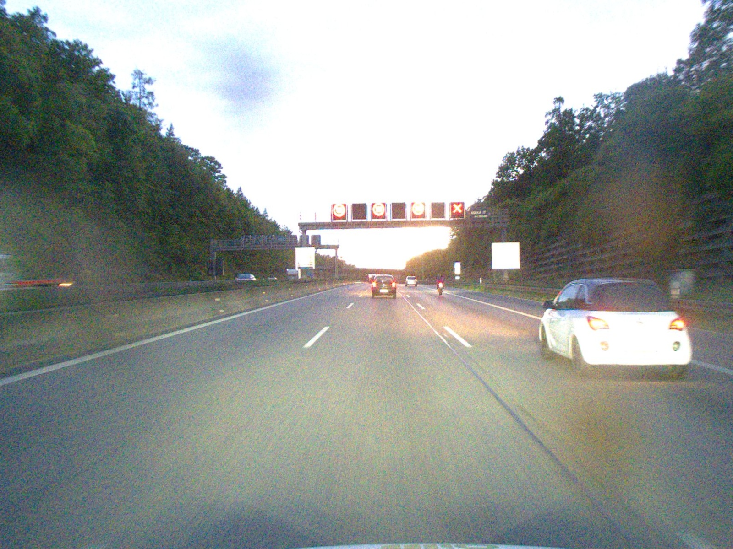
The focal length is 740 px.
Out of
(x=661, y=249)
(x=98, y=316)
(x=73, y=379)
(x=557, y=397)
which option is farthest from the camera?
(x=661, y=249)

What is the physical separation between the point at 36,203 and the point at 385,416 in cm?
7841

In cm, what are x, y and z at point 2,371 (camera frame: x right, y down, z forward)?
(-557, 141, 1160)

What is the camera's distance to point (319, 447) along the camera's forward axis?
668cm

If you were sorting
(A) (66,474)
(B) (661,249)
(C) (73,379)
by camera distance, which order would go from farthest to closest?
(B) (661,249)
(C) (73,379)
(A) (66,474)

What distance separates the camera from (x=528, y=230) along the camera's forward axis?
7598cm

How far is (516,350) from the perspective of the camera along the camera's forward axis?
15229 mm

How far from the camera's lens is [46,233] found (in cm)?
7188

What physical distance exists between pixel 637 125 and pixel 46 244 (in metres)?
54.2

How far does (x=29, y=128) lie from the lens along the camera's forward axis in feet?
233

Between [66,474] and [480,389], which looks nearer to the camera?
[66,474]

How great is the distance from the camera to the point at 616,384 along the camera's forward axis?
9.74 meters

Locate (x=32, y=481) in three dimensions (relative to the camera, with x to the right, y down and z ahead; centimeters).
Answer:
(-250, 148, 568)

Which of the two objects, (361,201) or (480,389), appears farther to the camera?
(361,201)

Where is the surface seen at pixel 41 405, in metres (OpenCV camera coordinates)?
(-3.85, 1.48, 8.97)

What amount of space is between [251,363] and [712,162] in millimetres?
28625

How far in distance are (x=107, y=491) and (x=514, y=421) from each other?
13.7 feet

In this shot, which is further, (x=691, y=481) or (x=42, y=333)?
(x=42, y=333)

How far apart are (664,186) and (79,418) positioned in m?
37.4

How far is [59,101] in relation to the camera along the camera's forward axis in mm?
78722

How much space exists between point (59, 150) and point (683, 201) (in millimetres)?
64242

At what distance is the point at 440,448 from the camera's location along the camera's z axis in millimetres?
6569

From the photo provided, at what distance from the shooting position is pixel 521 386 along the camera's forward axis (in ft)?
33.3
